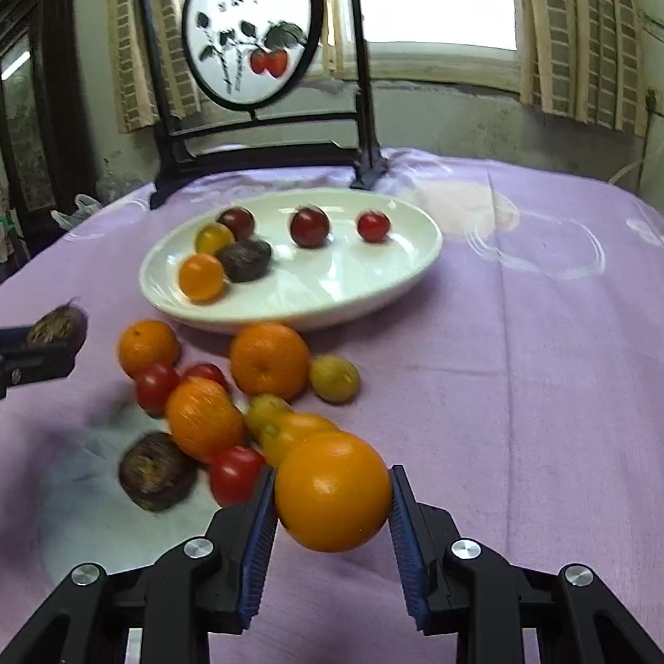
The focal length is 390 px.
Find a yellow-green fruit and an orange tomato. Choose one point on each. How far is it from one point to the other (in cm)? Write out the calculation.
Yellow-green fruit: at (332, 374), depth ≈ 20.7 cm
Orange tomato: at (332, 482), depth ≈ 9.9 cm
Offset in the image plane ≈ 2.9 cm
Depth offset = 20.7 - 9.9 = 10.8 cm
Distance = sqrt(offset in the image plane^2 + depth offset^2) = sqrt(2.9^2 + 10.8^2) = 11.2 cm
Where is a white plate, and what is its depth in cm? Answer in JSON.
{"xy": [332, 284], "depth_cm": 29.2}
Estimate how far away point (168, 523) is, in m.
0.170
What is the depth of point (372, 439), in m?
0.198
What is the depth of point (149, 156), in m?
1.206
